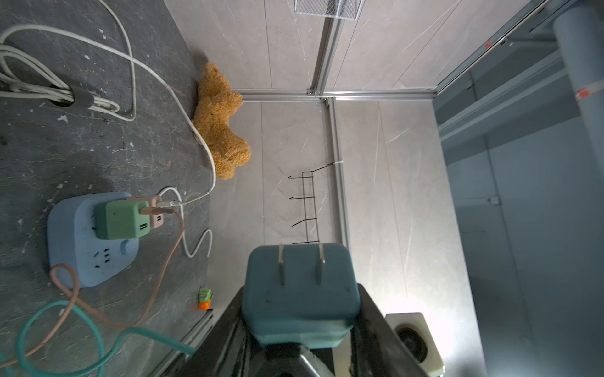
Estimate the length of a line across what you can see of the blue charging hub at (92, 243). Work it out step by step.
Real size: about 9.7 cm
Endpoints: (85, 195), (98, 283)
Size in the image = sqrt((98 - 85)^2 + (283 - 195)^2) = 89 px
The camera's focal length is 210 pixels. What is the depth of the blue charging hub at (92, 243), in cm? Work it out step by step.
Distance from the camera = focal length * real size / size in the image = 210 * 9.7 / 89 = 22.9 cm
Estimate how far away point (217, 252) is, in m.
0.747
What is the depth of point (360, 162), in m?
0.840
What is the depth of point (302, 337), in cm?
8.5
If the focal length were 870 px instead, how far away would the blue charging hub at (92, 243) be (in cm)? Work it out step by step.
Distance from the camera = focal length * real size / size in the image = 870 * 9.7 / 89 = 94.8 cm
